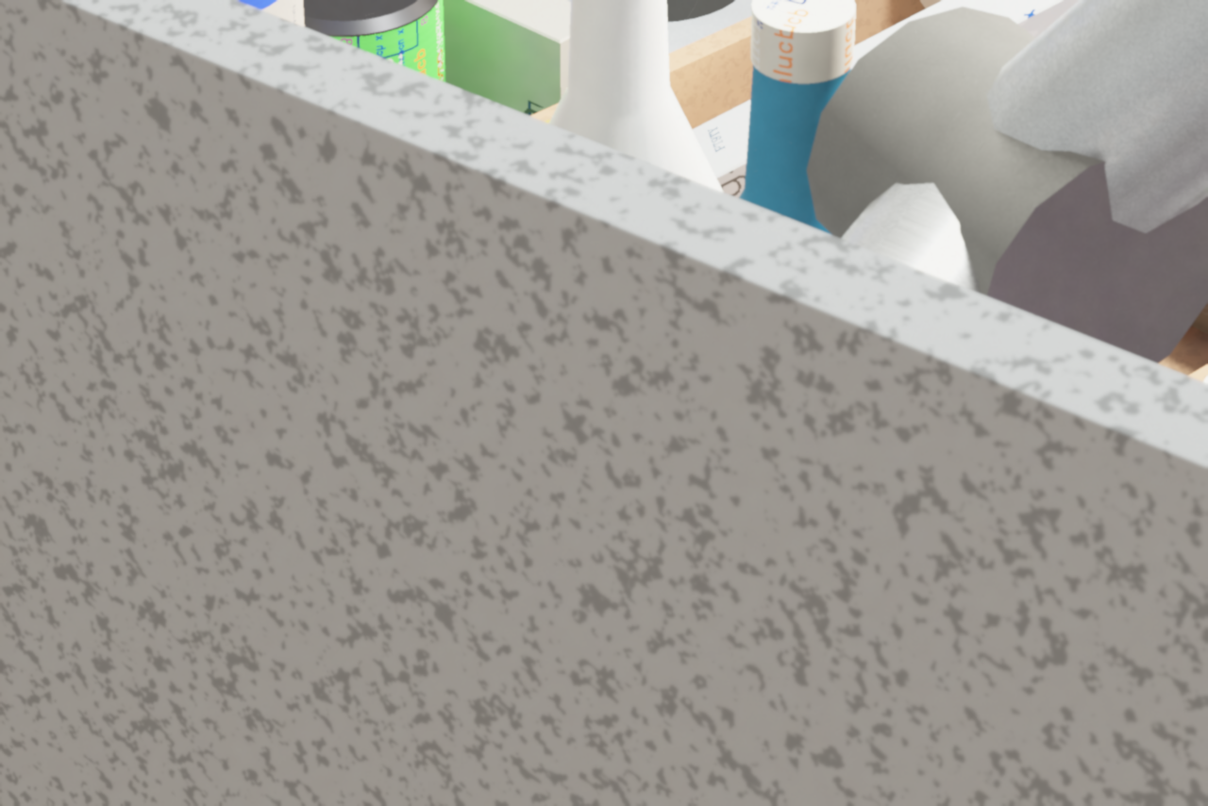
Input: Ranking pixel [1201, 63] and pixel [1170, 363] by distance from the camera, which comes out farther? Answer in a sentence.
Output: It's pixel [1170, 363].
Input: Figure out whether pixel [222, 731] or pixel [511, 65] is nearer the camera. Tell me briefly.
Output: Pixel [222, 731].
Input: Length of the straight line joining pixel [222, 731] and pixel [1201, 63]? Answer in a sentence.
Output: It comes to 12.6 inches.
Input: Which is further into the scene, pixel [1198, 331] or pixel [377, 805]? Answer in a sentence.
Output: That's pixel [1198, 331].
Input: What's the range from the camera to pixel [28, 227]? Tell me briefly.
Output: Roughly 29.2 inches.
